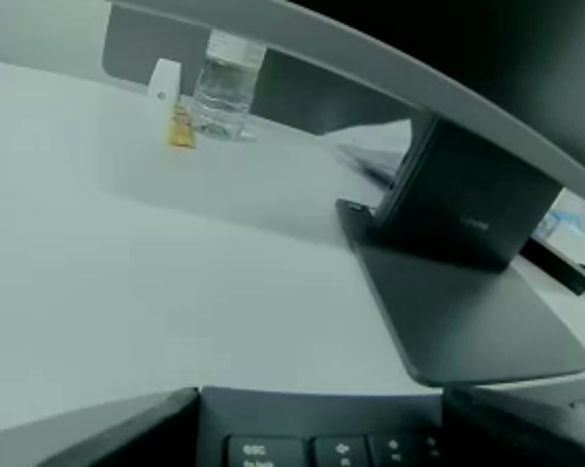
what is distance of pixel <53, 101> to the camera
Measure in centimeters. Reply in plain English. Seen from the camera, pixel <53, 101> lies at a depth of 30.9 cm.
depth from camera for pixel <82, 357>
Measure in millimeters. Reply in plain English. Along the camera's viewing axis, pixel <82, 357> is 108 mm out.
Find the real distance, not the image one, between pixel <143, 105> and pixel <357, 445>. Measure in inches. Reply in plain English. distance from pixel <143, 105> to pixel <357, 445> is roughly 17.2 in
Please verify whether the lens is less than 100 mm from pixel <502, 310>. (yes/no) no
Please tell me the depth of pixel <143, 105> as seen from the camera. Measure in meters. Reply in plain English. From the viewpoint of this photo, pixel <143, 105> is 0.387 m away.
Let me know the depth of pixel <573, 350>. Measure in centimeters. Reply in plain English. The estimated depth of pixel <573, 350> from the camera is 19.4 cm.
